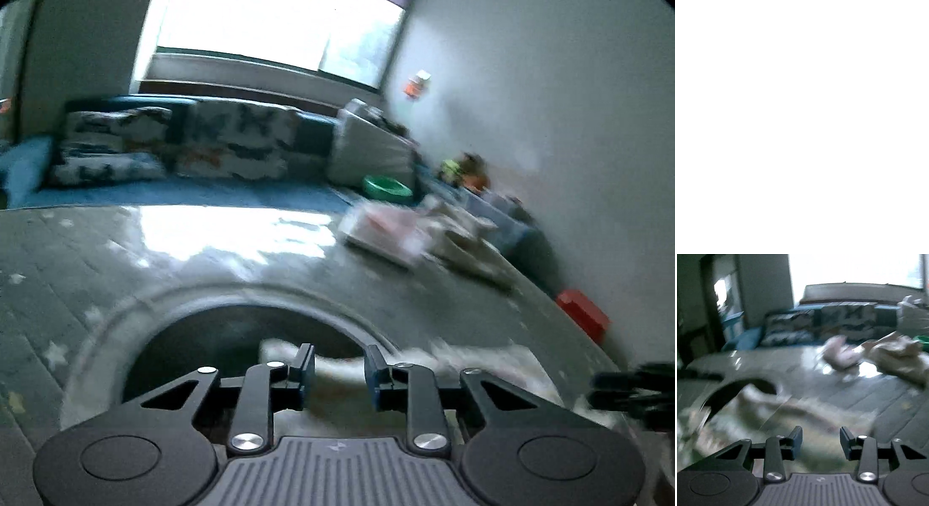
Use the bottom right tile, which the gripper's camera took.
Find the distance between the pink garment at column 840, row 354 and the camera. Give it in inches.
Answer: That's 16.7 inches.
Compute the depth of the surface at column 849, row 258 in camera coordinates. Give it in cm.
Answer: Estimated at 195.9 centimeters.
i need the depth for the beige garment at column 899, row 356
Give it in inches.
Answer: Close to 15.5 inches.
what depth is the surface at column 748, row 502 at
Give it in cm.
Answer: I'd estimate 3.8 centimeters.
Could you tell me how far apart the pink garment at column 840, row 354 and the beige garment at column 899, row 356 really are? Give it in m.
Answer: That's roughly 0.176 meters.
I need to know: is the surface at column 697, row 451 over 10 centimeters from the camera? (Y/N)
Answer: Y
